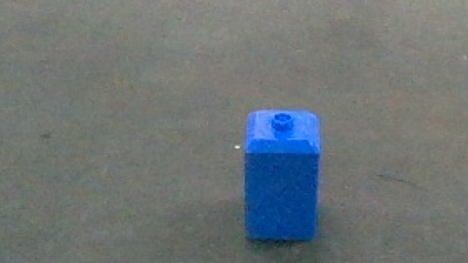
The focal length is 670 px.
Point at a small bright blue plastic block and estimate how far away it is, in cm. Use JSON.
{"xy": [282, 175], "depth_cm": 40.4}
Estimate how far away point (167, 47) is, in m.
0.69
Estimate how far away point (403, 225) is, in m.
0.45
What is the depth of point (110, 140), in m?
0.53
